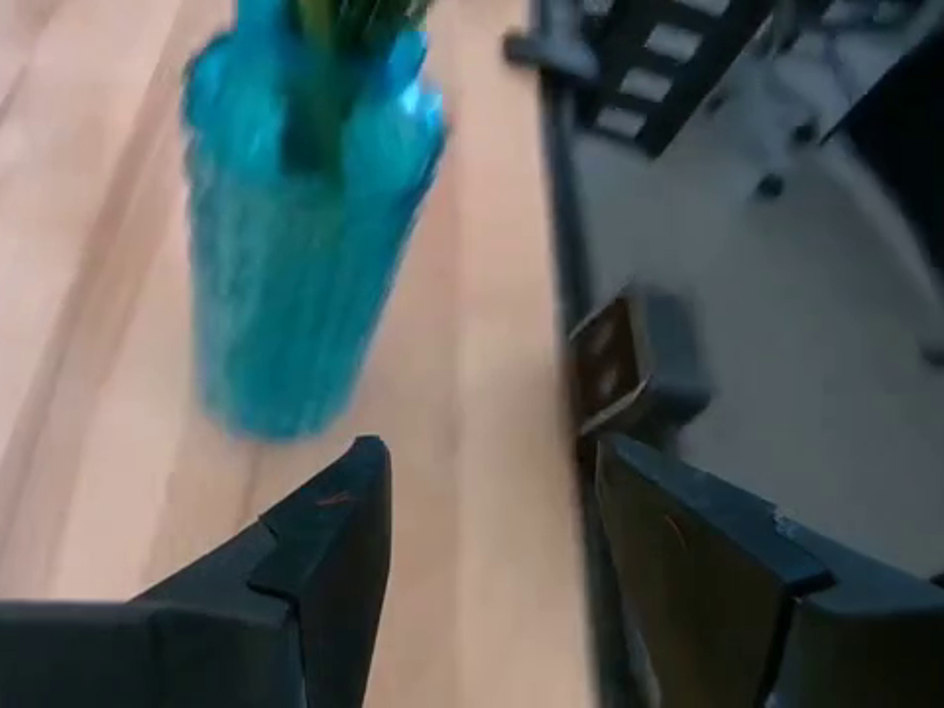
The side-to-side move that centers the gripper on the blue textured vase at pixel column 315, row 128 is 3.1 centimeters left.
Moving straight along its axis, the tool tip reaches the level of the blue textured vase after 2.6 centimeters.
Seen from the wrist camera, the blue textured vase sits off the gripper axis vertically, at 5.6 centimeters up.
